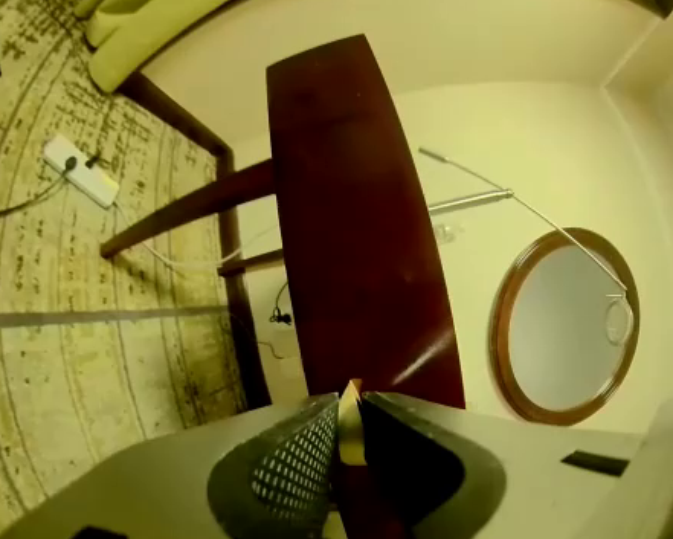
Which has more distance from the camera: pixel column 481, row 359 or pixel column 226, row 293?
I'd go with pixel column 226, row 293.
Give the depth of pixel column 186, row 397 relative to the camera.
It's about 24.4 in away.
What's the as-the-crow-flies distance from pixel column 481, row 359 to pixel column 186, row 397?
It comes to 40.0 in.
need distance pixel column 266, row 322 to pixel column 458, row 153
I get 40.6 in.
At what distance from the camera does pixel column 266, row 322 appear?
Pixel column 266, row 322 sits about 35.4 in away.
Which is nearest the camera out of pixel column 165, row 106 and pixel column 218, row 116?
Looks like pixel column 165, row 106.
